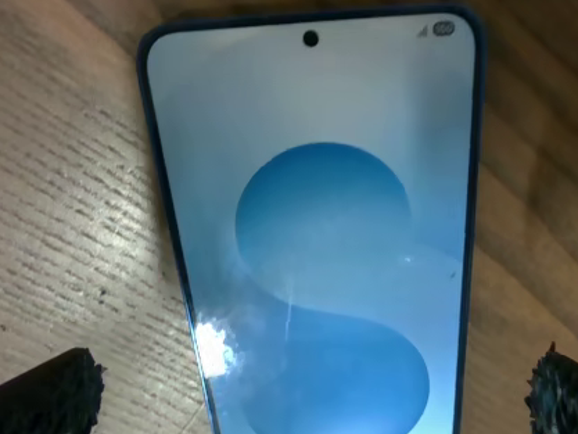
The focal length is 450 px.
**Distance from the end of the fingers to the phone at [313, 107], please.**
About 5.9 centimeters.

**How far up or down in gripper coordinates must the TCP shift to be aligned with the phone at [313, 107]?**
4.9 centimeters up.

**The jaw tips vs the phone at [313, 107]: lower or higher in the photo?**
Lower.

